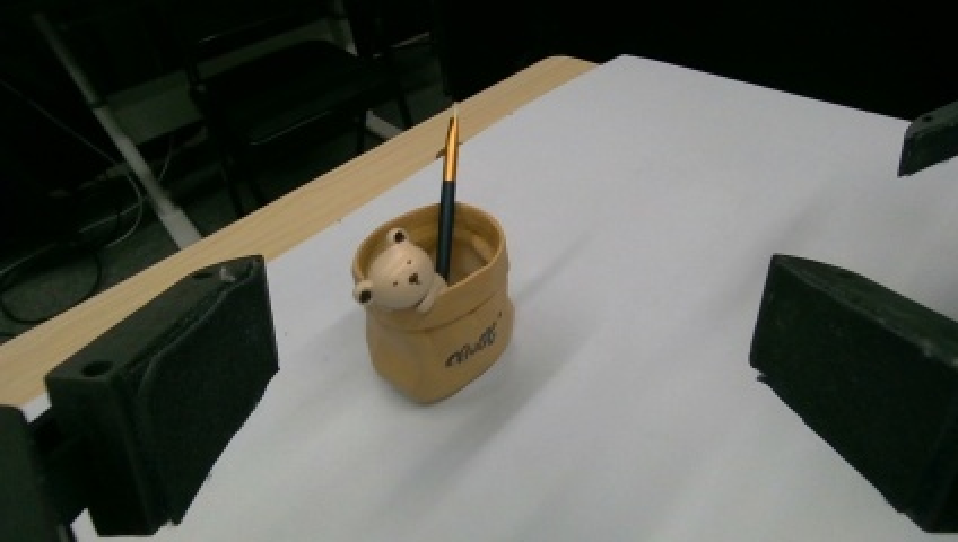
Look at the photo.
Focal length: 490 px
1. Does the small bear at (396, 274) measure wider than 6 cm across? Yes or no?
No.
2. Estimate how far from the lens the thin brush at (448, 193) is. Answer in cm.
25.6 cm from the camera.
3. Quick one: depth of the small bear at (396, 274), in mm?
Approximately 200 mm.
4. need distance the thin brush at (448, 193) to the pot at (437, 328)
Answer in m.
~0.073 m
